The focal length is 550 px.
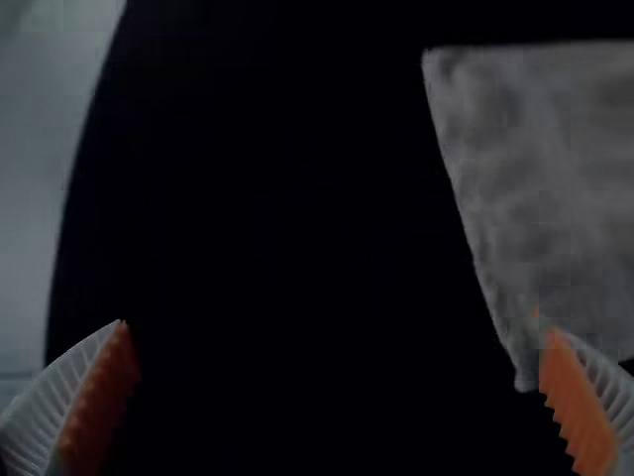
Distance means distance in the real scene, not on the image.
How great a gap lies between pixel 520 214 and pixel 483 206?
0.078ft

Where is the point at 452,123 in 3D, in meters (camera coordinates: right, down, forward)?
(0.077, -0.086, 0.365)

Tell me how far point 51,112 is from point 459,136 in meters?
0.405

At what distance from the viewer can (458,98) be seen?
37.5 cm

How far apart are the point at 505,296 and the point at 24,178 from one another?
424mm

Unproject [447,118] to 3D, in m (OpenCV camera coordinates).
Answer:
(0.074, -0.090, 0.367)

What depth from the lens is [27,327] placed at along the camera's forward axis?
34.4cm

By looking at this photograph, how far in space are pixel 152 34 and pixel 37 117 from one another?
0.502ft

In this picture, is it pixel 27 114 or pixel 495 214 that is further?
pixel 27 114

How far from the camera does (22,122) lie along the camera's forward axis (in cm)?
48.2

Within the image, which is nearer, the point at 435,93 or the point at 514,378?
the point at 514,378

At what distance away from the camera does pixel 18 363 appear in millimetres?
330

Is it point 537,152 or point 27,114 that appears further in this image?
point 27,114

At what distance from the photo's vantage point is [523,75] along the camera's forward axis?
0.380 metres

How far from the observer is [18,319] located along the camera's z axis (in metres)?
0.348

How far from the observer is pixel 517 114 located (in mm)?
360

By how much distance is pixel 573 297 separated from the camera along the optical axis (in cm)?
28.7

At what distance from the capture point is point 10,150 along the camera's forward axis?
18.09 inches

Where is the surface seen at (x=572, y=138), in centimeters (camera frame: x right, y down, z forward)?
(16.0, -7.6, 34.3)

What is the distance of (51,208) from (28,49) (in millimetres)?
353

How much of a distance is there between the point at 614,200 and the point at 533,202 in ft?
0.191
